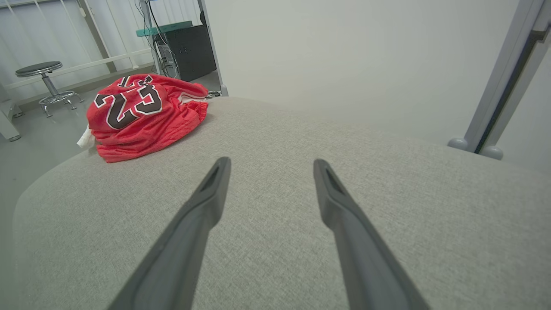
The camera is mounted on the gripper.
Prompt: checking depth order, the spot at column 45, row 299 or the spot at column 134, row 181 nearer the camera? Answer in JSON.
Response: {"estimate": "spot at column 45, row 299"}

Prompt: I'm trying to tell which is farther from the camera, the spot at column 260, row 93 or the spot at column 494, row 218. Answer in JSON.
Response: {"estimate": "spot at column 260, row 93"}

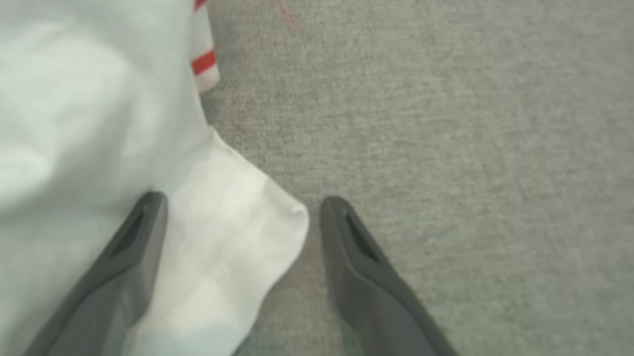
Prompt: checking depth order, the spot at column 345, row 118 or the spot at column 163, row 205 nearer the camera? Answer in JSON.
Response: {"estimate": "spot at column 163, row 205"}

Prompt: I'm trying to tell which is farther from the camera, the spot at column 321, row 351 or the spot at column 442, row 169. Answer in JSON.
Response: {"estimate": "spot at column 442, row 169"}

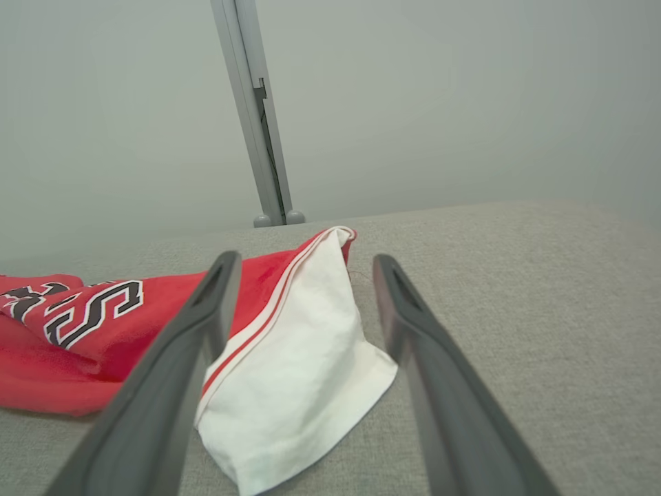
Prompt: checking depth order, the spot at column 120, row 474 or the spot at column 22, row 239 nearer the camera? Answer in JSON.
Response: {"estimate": "spot at column 120, row 474"}

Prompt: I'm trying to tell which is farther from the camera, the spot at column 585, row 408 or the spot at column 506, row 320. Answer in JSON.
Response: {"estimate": "spot at column 506, row 320"}

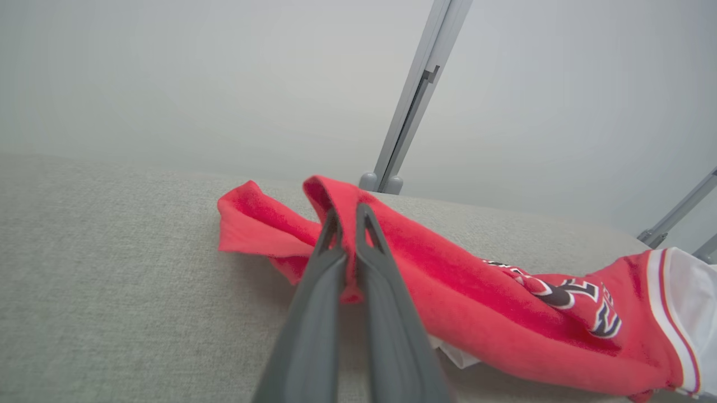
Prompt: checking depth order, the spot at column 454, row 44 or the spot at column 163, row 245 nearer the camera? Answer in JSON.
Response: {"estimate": "spot at column 163, row 245"}

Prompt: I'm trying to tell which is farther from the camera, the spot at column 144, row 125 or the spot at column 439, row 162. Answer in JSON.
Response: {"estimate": "spot at column 439, row 162"}

